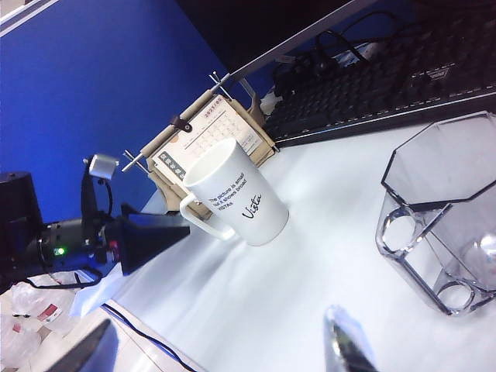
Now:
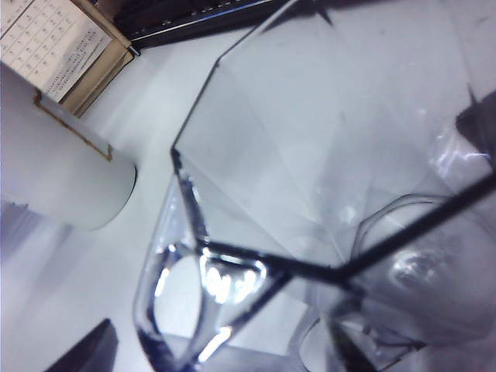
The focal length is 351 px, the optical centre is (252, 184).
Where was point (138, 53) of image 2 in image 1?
[278, 151]
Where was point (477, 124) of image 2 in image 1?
out of view
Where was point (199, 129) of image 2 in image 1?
[337, 194]
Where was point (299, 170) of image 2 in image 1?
hidden
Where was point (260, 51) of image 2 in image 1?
[379, 148]
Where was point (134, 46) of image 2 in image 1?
[276, 145]
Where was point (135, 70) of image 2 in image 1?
[276, 161]
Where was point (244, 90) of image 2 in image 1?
[369, 170]
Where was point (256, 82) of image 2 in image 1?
[378, 166]
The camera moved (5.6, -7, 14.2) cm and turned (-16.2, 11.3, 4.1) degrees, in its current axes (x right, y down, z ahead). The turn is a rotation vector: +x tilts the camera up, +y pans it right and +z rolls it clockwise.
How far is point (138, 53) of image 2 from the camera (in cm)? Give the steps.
Same point in image 1: (278, 151)
Lens distortion: small
With the camera's turn undone = (278, 151) rotated by (16.2, -11.3, -4.1) degrees = (201, 45)
Shift in x = 201 - 138 = 63 px
Pixels from centre = 201 - 252 = -51 px
Depth = (focal length * move right - pixels from centre * move ahead) / shift = (351 * 5.6 - (-51) * 14.2) / 63 = (1965.6 - (-724.2)) / 63 = 2689.8 / 63 = 42.7 cm
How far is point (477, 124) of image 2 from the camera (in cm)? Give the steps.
Same point in image 1: out of view, so can't triangulate
Depth ≈ 15.9 cm
